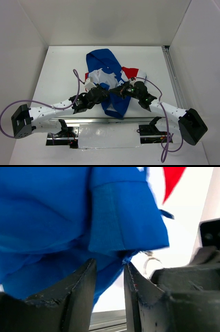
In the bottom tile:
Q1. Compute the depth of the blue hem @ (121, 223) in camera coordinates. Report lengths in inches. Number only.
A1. 4.5

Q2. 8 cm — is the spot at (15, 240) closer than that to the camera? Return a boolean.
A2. false

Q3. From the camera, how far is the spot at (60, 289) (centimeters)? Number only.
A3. 8.8

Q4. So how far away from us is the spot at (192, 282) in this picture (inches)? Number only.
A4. 6.0

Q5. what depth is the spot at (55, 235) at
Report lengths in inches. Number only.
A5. 5.6

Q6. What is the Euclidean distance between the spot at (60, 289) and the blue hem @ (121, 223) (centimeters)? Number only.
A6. 5.3

